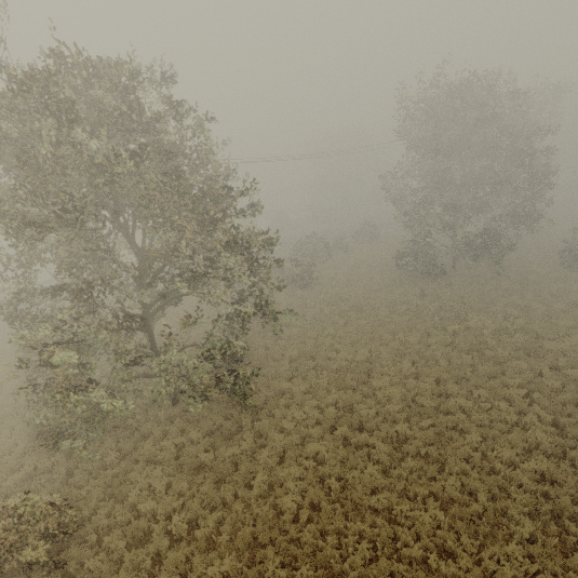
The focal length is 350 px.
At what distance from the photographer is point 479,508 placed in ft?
31.8

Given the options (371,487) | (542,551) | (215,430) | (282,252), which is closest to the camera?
(542,551)

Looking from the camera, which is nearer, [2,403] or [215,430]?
[215,430]

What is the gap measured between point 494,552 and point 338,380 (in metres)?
8.90

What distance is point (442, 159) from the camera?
2641 centimetres

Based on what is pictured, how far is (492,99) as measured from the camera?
75.9 feet

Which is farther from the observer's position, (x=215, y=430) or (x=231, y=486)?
(x=215, y=430)

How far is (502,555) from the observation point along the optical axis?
8412 mm

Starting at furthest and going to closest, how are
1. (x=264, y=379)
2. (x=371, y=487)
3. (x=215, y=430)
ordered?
(x=264, y=379)
(x=215, y=430)
(x=371, y=487)

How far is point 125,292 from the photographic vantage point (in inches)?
553

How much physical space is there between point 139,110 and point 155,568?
42.8 ft

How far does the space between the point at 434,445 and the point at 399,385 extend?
12.5 ft

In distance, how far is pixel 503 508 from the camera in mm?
9624

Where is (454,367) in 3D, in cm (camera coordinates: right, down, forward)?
(808, 388, 1648)

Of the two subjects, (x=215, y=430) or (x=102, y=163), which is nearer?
(x=102, y=163)

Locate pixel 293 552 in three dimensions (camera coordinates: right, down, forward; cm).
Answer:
(12, 705, 880)

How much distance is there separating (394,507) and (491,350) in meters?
10.8

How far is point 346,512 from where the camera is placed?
1028cm

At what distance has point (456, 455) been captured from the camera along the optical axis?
11.1 meters

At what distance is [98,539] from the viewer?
10.4 m

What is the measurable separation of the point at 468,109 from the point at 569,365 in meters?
17.1
